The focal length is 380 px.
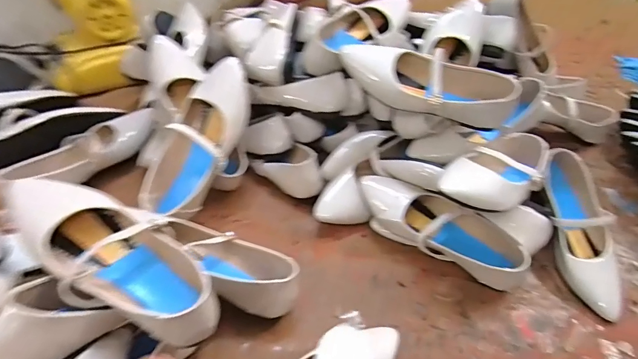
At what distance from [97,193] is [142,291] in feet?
0.39

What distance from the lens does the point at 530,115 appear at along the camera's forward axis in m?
0.58

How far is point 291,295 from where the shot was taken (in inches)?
18.81

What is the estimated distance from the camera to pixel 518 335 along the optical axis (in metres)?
0.48

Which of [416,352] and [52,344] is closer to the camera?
[52,344]

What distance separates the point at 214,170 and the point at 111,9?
49.1cm

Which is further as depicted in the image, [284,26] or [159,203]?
[284,26]

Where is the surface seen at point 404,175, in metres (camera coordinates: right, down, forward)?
(0.135, -0.006, 0.580)

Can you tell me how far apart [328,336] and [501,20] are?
2.038 ft

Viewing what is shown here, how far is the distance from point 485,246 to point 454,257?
0.05 metres

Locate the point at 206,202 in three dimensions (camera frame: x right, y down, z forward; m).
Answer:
(-0.175, 0.037, 0.614)

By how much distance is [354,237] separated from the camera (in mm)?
579

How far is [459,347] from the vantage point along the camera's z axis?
0.47 m

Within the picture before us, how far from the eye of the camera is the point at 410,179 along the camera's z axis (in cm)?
57.4

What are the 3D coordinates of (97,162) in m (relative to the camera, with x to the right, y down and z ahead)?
(-0.355, -0.027, 0.647)

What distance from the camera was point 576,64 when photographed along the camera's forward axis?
103.6 centimetres

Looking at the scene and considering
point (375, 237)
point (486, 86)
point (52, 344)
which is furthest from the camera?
point (375, 237)

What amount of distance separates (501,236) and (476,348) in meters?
0.15

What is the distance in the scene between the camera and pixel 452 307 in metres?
0.51

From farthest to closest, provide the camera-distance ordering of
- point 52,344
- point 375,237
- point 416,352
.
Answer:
point 375,237, point 416,352, point 52,344

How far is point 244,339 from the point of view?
48.2 cm

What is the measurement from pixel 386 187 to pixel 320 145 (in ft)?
0.52

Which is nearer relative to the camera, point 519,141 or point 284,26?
point 519,141
